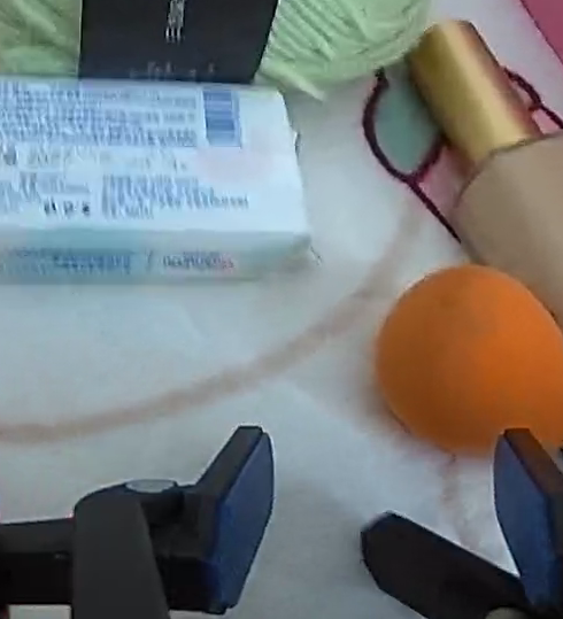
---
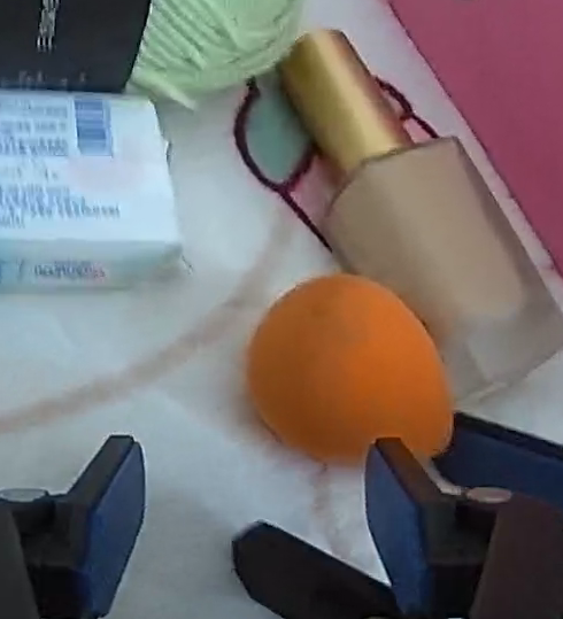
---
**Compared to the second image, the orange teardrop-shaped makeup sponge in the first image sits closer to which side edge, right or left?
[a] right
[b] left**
[a] right

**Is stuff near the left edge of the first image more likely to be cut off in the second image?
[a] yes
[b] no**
[a] yes

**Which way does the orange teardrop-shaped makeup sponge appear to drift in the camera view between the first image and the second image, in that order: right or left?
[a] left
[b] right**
[a] left

